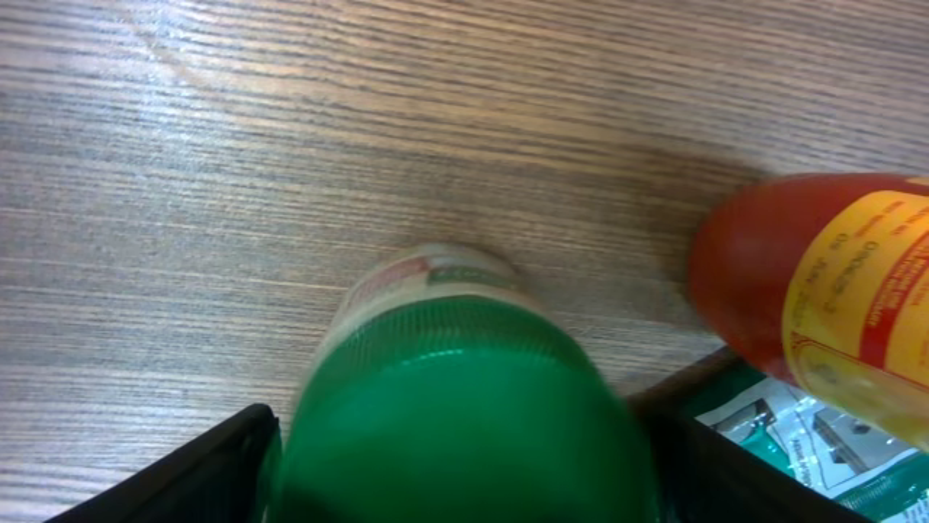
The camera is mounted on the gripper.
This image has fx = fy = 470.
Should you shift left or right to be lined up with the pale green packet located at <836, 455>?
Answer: right
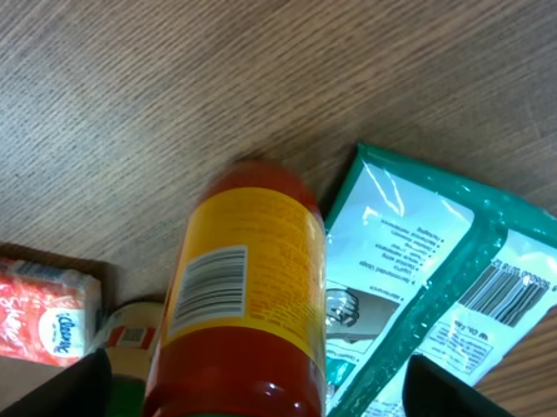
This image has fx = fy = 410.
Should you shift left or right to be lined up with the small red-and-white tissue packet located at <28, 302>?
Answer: left
